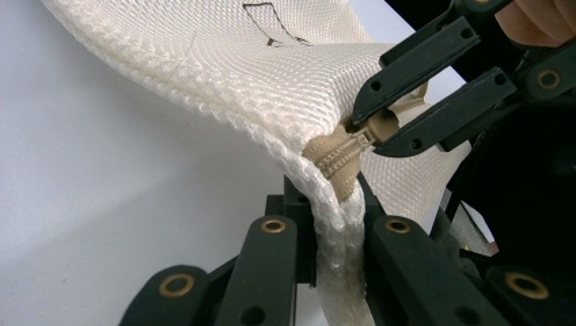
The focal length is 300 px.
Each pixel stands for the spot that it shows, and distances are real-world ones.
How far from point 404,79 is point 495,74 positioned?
23 millimetres

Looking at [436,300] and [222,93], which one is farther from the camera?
[222,93]

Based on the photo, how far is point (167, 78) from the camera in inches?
3.37

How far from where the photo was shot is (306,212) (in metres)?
0.074

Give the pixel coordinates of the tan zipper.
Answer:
(340,159)

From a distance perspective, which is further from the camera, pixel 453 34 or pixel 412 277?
pixel 453 34

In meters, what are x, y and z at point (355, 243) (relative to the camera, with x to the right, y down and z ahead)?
(0.016, 0.020, 0.072)

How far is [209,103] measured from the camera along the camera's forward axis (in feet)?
0.272

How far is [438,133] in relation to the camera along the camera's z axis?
8.4 centimetres

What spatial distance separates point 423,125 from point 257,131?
0.155 feet

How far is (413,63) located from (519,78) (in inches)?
1.21

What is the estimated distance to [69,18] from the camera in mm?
95

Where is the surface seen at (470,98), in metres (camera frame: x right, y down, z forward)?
(0.051, -0.018, 0.081)

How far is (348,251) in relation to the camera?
0.073m

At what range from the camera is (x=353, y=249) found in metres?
0.073

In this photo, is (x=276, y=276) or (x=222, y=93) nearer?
(x=276, y=276)

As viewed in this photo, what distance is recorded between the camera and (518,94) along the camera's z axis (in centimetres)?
8.5

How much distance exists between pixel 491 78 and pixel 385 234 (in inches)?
2.14
